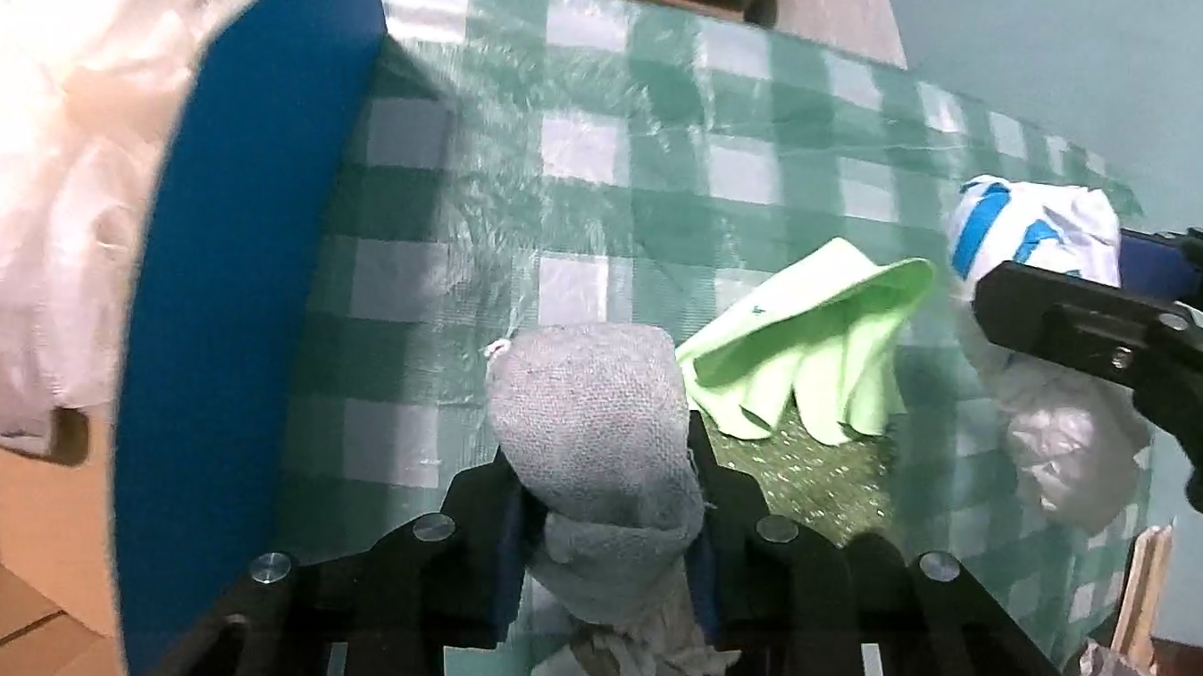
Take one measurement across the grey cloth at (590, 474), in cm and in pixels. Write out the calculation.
Physical size ≈ 2.9 cm
Edges: (526, 488), (688, 453)
Size in the image = √((688 - 526)² + (488 - 453)²) = 166 px
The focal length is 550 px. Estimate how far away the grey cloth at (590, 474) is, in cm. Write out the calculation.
Distance = focal length · physical size / size in the image = 550 · 2.9 / 166 = 9.6 cm
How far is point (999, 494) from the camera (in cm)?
22.9
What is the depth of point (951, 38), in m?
0.54
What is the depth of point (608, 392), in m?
0.09
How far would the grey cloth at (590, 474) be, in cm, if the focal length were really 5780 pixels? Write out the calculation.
Distance = focal length · physical size / size in the image = 5780 · 2.9 / 166 = 101.0 cm
